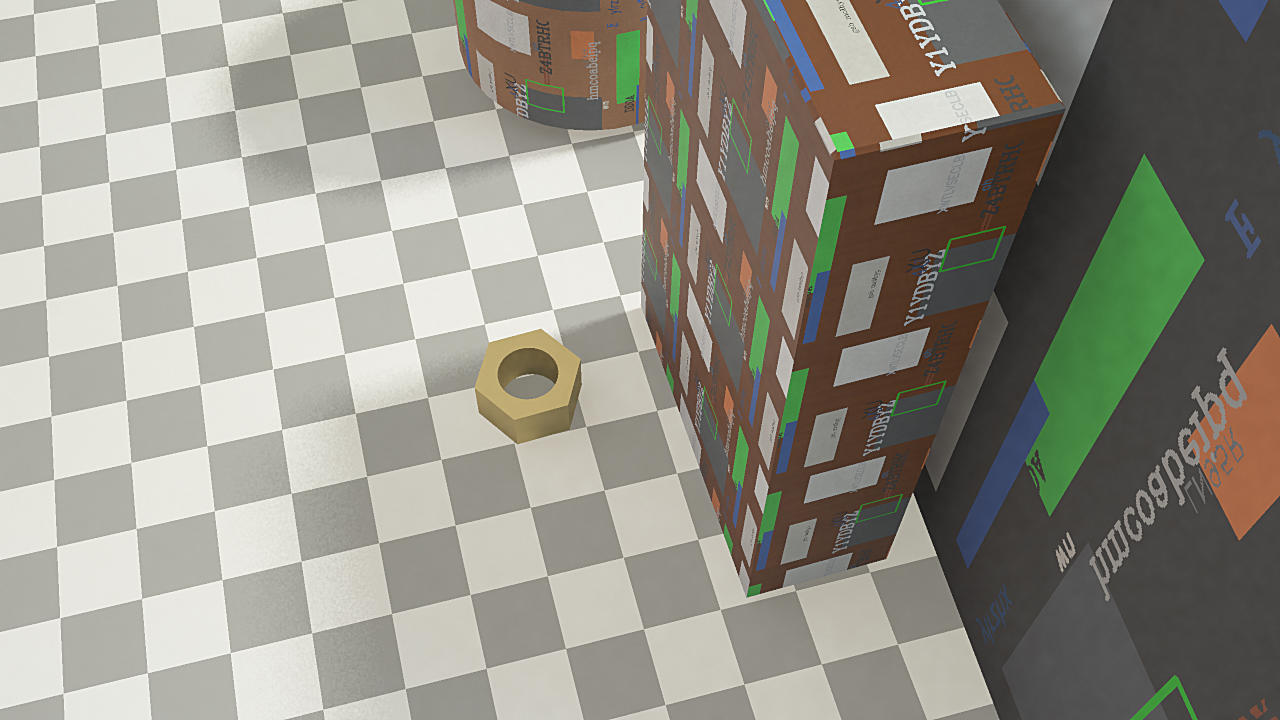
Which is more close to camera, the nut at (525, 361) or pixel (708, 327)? pixel (708, 327)
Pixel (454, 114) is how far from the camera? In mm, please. 433
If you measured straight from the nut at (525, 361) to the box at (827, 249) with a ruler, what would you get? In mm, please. 166
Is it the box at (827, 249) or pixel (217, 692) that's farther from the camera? pixel (217, 692)
